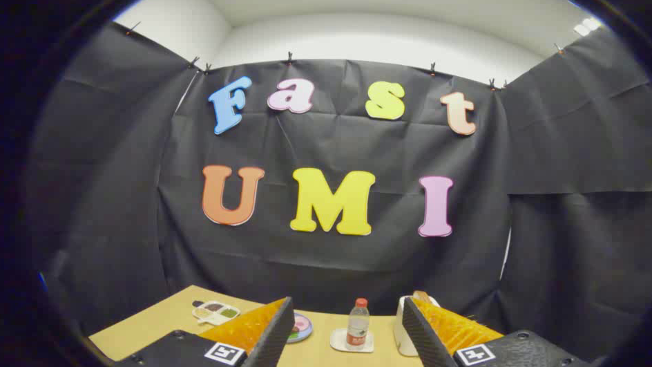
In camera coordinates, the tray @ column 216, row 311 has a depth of six hundred five millimetres.
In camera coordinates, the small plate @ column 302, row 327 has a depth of five hundred ninety-five millimetres.
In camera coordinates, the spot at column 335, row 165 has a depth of nine hundred forty-three millimetres.
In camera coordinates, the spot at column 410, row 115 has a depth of nine hundred sixty-nine millimetres.
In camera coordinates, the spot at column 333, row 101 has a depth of one thousand seven millimetres.
